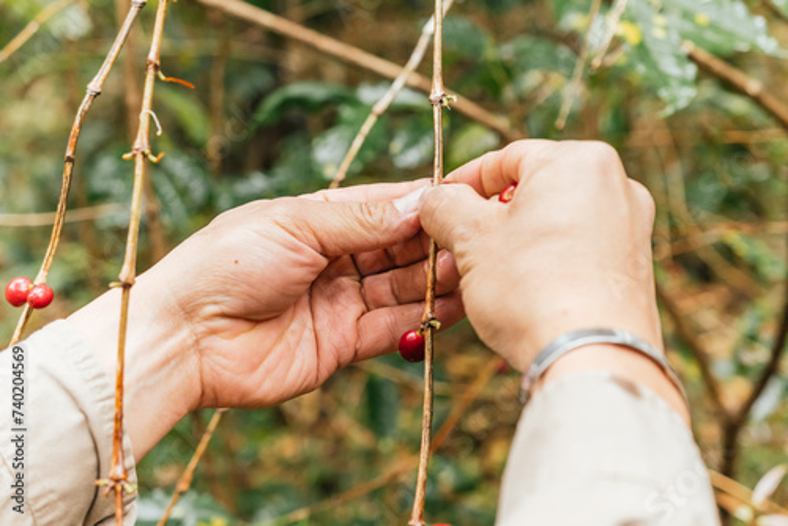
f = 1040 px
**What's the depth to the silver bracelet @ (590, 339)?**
43.3 centimeters

